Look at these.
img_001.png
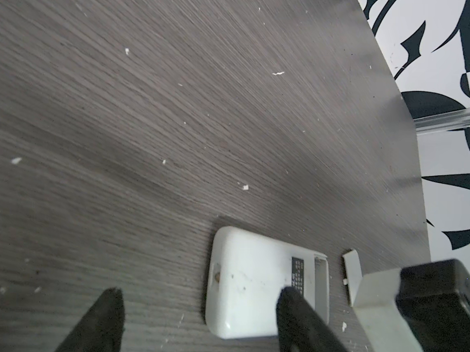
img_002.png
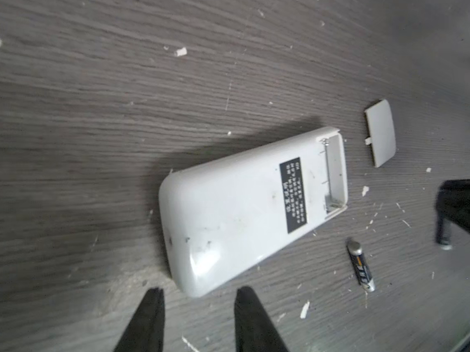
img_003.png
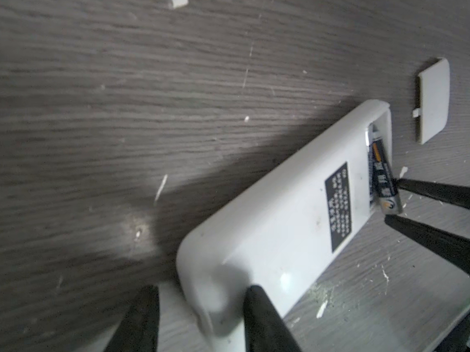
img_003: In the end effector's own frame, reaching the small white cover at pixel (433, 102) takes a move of 0.16 meters right, 0.03 meters up and 0.12 meters forward.
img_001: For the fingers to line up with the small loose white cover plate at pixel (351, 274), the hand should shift 0.17 meters right.
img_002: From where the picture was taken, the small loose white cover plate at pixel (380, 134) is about 0.23 meters away.
